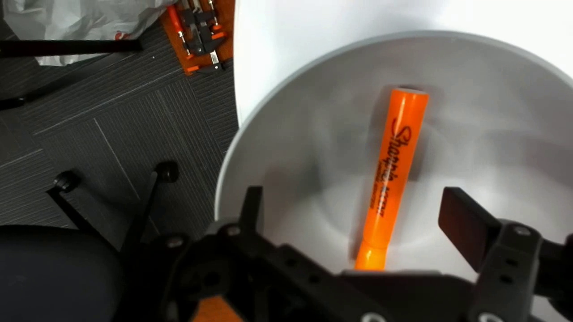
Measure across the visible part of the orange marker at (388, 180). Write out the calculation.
Physical span ≈ 1.8 cm
Endpoints: (374, 177), (405, 184)
Span in pixels = √((405 − 374)² + (184 − 177)²) = 32 px
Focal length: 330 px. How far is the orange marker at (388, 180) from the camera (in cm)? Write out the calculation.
Distance from the camera = focal length × physical span / span in pixels = 330 × 1.8 / 32 = 18.6 cm
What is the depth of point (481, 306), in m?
0.073
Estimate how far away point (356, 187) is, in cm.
21.3
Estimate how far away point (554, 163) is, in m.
0.152
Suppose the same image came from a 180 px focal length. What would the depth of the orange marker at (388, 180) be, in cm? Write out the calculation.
Distance from the camera = focal length × physical span / span in pixels = 180 × 1.8 / 32 = 10.1 cm
